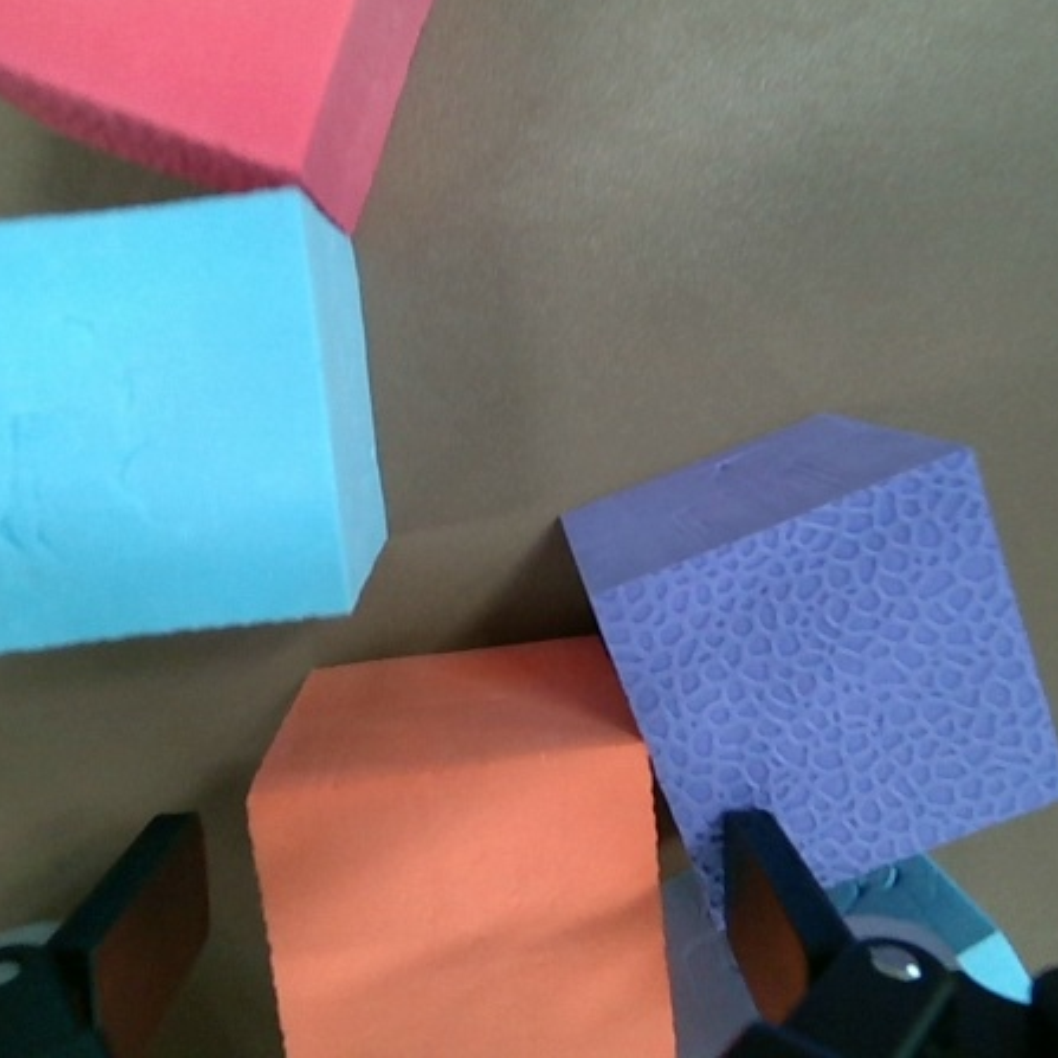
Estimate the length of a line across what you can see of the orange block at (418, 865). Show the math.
Real size ≈ 6.1 cm
Opposite edges: (259, 879), (655, 845)
Size in pixels = √((655 - 259)² + (879 - 845)²) = 397 px
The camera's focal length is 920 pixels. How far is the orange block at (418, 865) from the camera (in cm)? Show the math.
Depth = focal length × real size / size in pixels = 920 × 6.1 / 397 = 14.1 cm
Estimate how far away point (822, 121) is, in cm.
18.6
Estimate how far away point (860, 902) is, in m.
0.168
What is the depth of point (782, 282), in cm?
19.0
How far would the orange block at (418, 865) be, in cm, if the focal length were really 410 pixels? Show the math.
Depth = focal length × real size / size in pixels = 410 × 6.1 / 397 = 6.3 cm
